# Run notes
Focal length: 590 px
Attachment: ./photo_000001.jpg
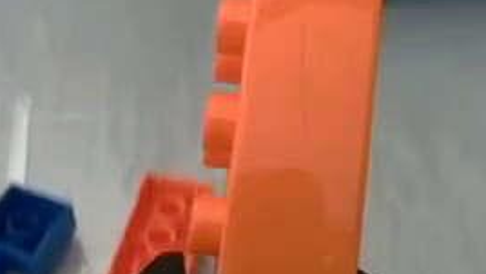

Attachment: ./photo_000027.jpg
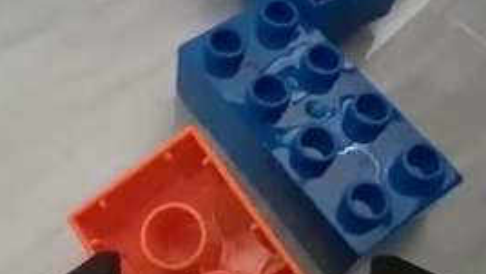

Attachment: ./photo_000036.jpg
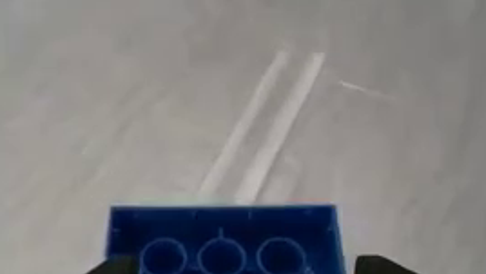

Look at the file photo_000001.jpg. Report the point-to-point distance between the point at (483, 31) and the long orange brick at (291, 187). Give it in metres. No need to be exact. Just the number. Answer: 0.37
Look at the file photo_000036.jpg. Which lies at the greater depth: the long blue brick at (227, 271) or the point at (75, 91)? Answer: point at (75, 91)
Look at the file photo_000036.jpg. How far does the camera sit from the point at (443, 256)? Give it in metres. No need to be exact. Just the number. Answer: 0.19
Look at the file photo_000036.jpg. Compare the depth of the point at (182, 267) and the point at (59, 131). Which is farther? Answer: point at (59, 131)
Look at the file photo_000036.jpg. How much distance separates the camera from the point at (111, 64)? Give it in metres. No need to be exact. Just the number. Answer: 0.24
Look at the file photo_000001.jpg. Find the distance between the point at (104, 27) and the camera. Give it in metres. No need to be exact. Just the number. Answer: 0.38
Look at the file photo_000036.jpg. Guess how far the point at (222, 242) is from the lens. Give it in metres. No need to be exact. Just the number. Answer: 0.16
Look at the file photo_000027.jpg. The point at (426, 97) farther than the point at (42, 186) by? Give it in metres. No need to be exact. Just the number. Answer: 0.03
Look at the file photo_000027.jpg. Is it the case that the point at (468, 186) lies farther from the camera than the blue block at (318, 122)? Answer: Yes
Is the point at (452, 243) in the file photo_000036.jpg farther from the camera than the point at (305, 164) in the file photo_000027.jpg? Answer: Yes
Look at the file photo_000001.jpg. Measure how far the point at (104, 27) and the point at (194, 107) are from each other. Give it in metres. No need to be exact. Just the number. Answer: 0.10
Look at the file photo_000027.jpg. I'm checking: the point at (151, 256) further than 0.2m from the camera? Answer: No
